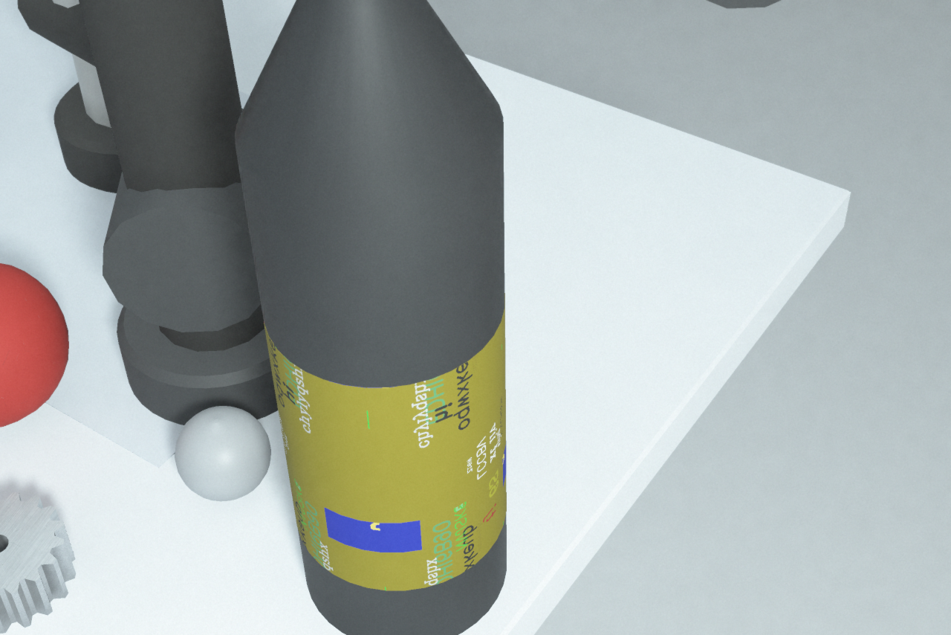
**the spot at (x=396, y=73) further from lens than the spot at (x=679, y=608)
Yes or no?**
no

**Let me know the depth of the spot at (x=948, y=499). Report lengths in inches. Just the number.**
61.8

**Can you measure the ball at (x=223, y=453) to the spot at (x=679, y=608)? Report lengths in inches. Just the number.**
36.6

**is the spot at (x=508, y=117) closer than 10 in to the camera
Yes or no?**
no

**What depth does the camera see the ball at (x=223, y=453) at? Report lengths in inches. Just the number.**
24.9

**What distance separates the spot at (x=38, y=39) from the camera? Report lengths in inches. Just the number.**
37.4

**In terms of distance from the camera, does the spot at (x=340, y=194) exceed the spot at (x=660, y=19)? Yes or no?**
no

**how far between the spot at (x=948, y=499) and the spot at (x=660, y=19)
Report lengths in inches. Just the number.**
39.6

